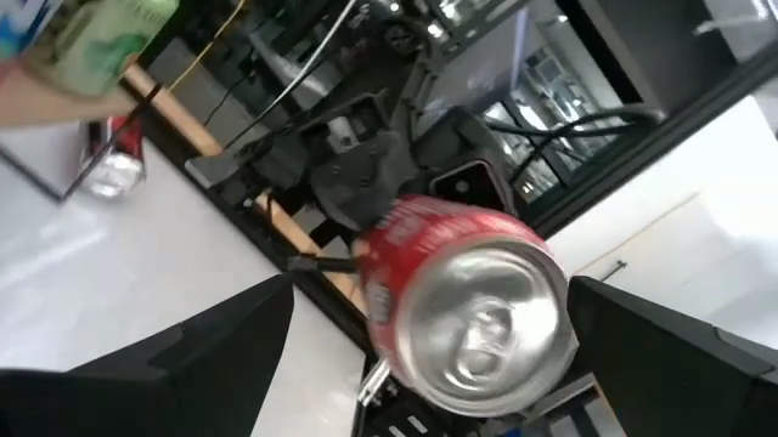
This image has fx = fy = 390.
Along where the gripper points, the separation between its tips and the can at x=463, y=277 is 0.3 inches.
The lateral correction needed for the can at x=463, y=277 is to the right.
